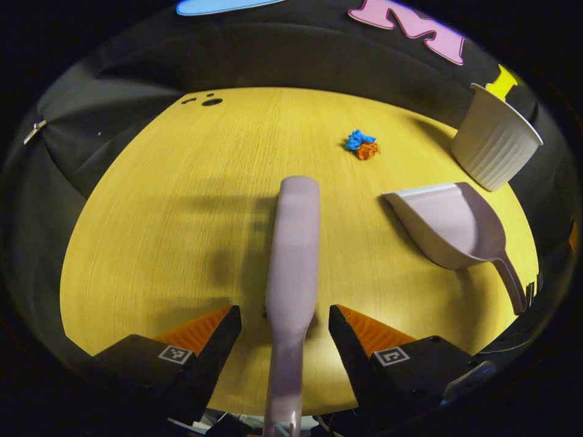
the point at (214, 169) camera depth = 9.5 in
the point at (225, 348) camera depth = 3.7 in
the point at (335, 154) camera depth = 11.0 in
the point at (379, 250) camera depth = 7.7 in
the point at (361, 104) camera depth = 17.0 in
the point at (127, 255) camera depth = 6.4 in
